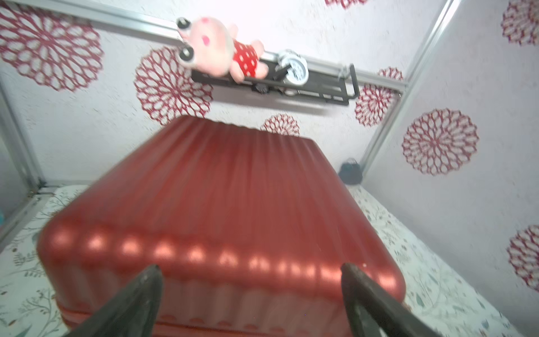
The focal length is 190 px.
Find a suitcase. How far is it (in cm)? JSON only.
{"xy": [229, 204], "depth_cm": 23.7}
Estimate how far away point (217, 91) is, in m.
0.561
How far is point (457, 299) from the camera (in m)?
0.469
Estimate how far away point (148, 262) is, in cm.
17.2
